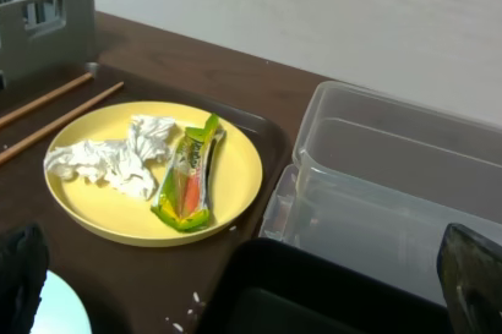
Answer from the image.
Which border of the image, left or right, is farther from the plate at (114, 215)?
right

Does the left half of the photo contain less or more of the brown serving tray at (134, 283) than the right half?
more

